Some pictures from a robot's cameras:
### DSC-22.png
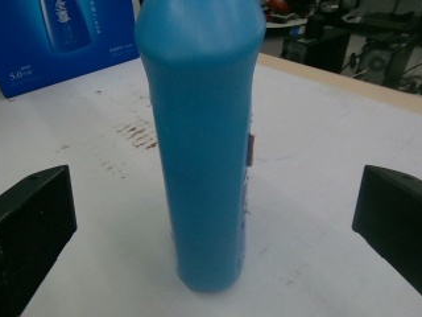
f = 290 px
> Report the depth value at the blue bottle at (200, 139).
Somewhere near 11.3 centimetres.
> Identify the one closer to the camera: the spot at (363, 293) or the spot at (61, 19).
Going with the spot at (363, 293).
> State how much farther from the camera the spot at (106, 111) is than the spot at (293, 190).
The spot at (106, 111) is 12.4 centimetres farther back.
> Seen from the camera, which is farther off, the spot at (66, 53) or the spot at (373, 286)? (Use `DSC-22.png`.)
My answer is the spot at (66, 53).
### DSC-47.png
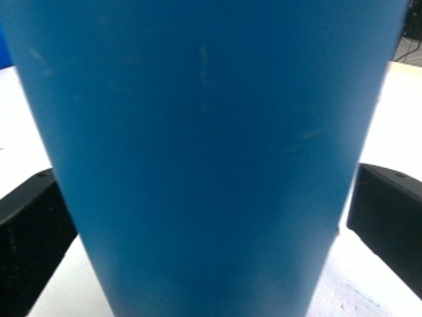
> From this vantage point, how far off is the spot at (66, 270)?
It's roughly 13.8 centimetres from the lens.
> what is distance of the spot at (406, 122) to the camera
It's 24.3 centimetres away.
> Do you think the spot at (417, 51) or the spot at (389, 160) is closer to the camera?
The spot at (389, 160) is in front.
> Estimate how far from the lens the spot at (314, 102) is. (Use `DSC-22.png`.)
It's roughly 37.9 centimetres from the lens.
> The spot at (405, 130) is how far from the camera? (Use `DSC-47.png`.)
That's 23.4 centimetres.
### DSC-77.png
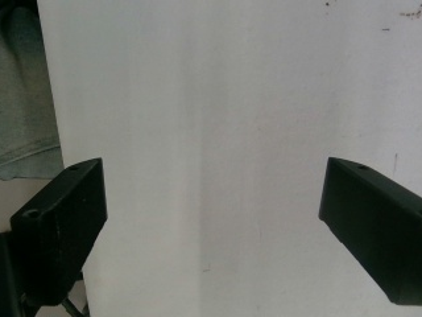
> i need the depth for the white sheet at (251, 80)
It's about 19.4 centimetres away.
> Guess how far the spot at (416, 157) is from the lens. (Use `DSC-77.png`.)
The spot at (416, 157) sits about 21.0 centimetres away.
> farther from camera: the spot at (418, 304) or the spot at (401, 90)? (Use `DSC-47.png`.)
the spot at (401, 90)
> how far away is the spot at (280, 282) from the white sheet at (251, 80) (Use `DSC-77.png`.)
15.4 centimetres or so.
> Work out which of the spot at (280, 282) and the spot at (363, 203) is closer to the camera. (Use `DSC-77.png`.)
It looks like the spot at (363, 203) is nearer.
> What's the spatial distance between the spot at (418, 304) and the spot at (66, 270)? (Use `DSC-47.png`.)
Somewhere around 16.2 centimetres.
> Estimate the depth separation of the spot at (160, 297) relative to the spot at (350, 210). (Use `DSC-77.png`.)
That's about 13.5 centimetres.
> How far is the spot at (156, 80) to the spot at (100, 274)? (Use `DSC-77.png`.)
It comes to 15.4 centimetres.
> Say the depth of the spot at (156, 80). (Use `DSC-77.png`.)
The spot at (156, 80) sits about 19.0 centimetres away.
